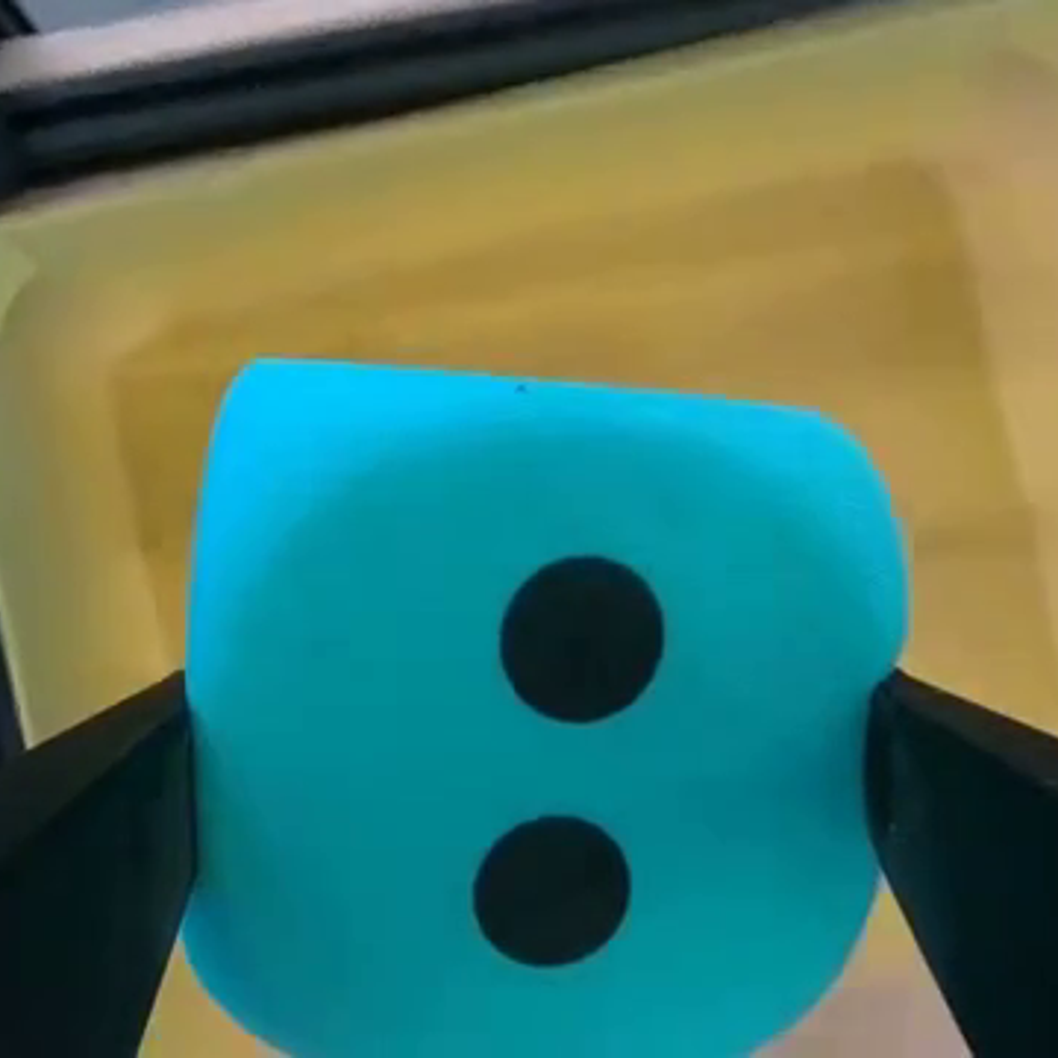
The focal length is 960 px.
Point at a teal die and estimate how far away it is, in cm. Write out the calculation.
Location: (533, 736)
Endpoints: (188, 699), (865, 751)
Span in the image = √((865 − 188)² + (751 − 699)²) = 679 px
True span ≈ 6.8 cm
Depth = focal length × true span ÷ span in the image = 960 × 6.8 ÷ 679 = 9.6 cm
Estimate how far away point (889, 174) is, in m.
0.251
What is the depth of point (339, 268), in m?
0.245
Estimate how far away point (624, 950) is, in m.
0.096
